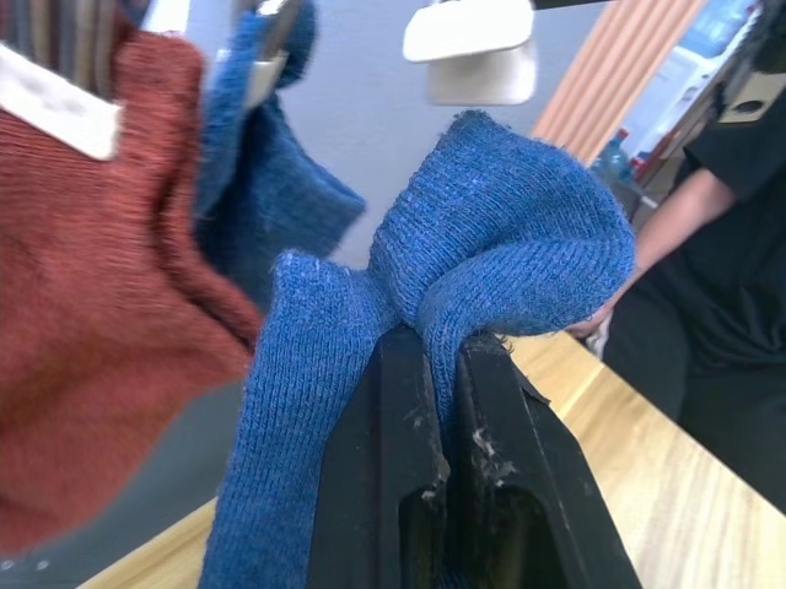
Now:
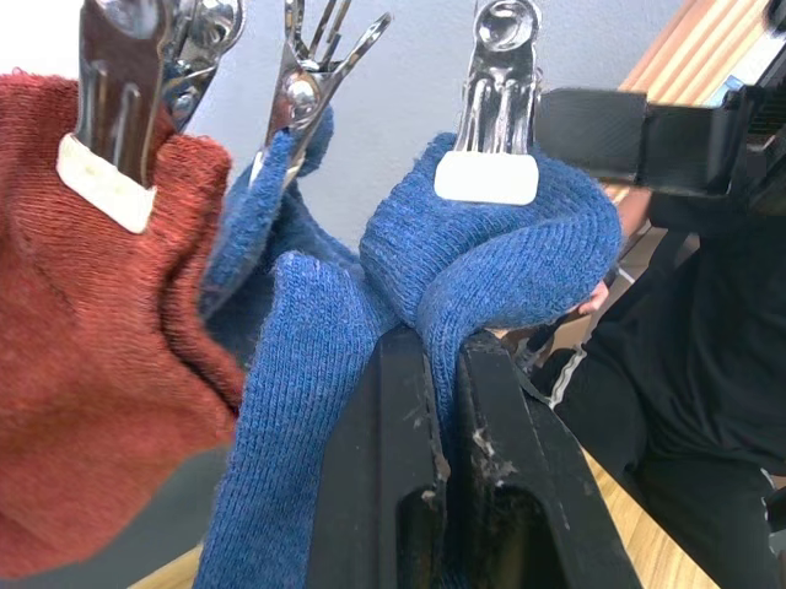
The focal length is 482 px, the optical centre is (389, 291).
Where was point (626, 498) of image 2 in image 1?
[664, 422]
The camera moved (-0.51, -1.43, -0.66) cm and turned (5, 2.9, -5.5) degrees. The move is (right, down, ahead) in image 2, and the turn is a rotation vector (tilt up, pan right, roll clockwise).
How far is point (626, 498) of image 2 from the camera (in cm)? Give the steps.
In image 1: (664, 422)
Lens distortion: small
Corrected for the turn = (664, 422) rotated by (-5, -2.9, 5.5) degrees = (625, 489)
Parallax in y = 489 - 498 = -9 px, too small to triangulate
Estimated depth ≈ 54.3 cm
